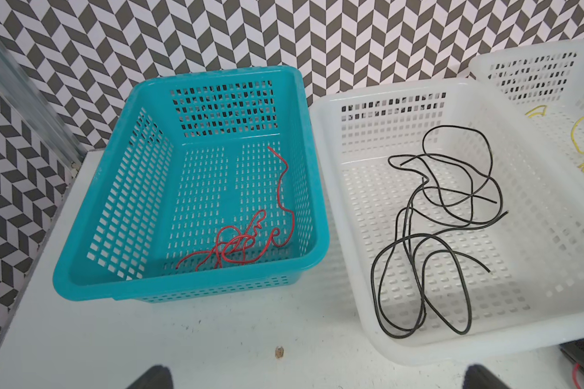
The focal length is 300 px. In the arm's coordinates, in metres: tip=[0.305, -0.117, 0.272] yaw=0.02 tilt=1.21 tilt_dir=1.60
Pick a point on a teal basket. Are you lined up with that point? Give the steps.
Teal basket: pixel (73, 271)
Going straight down, the gripper lands: below the image
Gap right in the image ~ -0.227 m
Gap up in the image ~ 0.129 m
Image right, in the arm's axes = (cos(yaw), sin(yaw)) = (cos(0.02), sin(0.02)) = (1.000, 0.020)
Image up, in the arm's axes = (-sin(yaw), cos(yaw)) = (-0.020, 1.000)
Move = gap right * image right + gap up * image up = -0.227 * (1.000, 0.020) + 0.129 * (-0.020, 1.000) = (-0.230, 0.124) m
New position = tip + move = (0.305, -0.117) + (-0.230, 0.124) = (0.075, 0.007) m
Length of the move = sqrt((-0.230)**2 + 0.124**2) = 0.261 m
Lined up (within 0.02 m)? 0.261 >= 0.02, so no
